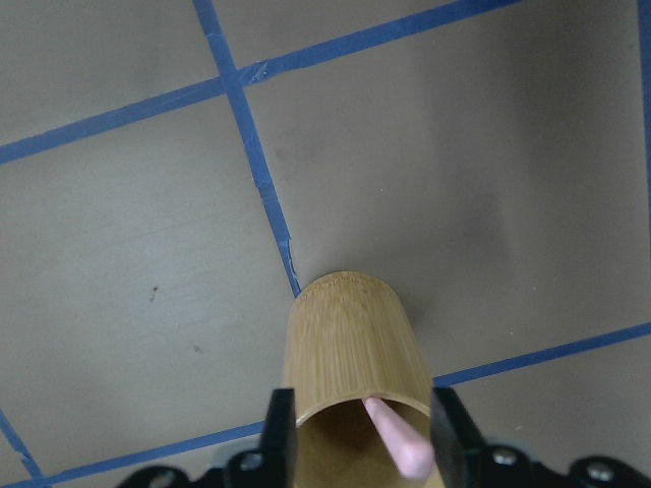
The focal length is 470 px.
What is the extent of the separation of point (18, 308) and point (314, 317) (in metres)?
0.207

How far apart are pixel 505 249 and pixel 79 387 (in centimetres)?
31.3

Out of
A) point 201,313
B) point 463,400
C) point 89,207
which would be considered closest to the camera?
point 89,207

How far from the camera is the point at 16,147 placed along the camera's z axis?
281 millimetres

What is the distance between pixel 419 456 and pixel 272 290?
0.222 metres

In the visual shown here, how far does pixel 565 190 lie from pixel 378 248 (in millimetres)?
122

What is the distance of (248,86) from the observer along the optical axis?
273 mm

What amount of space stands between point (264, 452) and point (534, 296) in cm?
26.1

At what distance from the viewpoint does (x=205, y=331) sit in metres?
0.327

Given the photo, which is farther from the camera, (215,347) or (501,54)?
(215,347)

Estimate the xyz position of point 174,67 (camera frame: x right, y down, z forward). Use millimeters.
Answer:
(-87, -100, 268)

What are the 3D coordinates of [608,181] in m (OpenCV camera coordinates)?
(0.177, -0.039, 0.297)

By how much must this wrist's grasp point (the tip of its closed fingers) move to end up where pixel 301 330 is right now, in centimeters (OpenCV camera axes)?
(-2.6, -0.9, 10.5)

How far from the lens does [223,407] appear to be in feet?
1.145

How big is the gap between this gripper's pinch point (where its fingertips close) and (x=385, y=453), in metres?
0.115

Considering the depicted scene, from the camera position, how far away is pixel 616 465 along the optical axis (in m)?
0.103

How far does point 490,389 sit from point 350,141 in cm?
21.0

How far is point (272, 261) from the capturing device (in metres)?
0.310

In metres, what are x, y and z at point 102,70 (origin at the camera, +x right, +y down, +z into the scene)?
(-0.128, -0.098, 0.268)

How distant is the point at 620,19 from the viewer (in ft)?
0.869

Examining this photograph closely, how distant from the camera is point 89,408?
347 millimetres

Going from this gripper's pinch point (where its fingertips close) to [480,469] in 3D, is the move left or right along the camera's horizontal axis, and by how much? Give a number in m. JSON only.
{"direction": "right", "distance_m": 0.024}

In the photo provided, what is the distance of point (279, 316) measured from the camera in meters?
0.324

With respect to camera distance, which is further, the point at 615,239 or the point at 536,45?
the point at 615,239

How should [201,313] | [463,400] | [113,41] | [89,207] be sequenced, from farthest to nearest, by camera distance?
1. [463,400]
2. [201,313]
3. [89,207]
4. [113,41]

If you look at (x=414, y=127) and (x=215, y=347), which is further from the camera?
(x=215, y=347)

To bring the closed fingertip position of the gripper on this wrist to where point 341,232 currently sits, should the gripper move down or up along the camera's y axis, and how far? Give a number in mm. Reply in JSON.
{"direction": "up", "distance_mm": 65}
